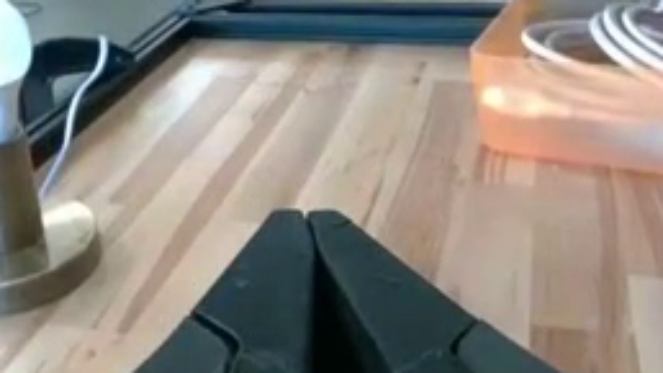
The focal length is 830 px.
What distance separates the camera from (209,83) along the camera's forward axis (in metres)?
0.690

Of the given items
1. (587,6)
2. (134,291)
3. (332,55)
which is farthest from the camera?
(332,55)

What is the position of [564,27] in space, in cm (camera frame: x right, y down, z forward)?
(15.4, -10.8, 57.0)

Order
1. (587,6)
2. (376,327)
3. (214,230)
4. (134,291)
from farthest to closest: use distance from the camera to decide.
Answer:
(587,6)
(214,230)
(134,291)
(376,327)

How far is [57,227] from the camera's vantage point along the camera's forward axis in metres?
0.446

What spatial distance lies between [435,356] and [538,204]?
0.437 m

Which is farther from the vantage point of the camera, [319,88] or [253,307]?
[319,88]

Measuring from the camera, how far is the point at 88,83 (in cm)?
59.4

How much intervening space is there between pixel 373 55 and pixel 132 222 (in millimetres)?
330

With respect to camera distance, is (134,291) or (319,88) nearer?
(134,291)

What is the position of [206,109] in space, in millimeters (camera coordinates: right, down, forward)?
(-98, -61, 642)

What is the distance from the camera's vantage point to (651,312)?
401 millimetres

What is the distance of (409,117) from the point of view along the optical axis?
613mm

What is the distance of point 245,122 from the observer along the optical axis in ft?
2.011

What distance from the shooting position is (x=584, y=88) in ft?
1.674

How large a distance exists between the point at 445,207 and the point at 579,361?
142 millimetres

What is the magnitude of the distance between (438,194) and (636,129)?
0.122m

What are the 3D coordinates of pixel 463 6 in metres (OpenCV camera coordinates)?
(0.123, -0.171, 0.795)

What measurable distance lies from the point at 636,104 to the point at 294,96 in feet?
0.849

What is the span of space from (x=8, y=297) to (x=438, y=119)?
328mm

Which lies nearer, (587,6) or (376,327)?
(376,327)

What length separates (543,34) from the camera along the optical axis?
1.872 ft

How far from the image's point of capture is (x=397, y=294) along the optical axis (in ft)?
0.271
